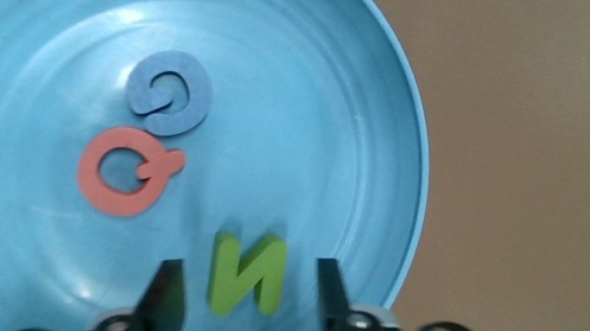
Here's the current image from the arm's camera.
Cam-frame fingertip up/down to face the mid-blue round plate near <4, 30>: up
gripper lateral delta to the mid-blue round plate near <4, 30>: left: 8.4 cm
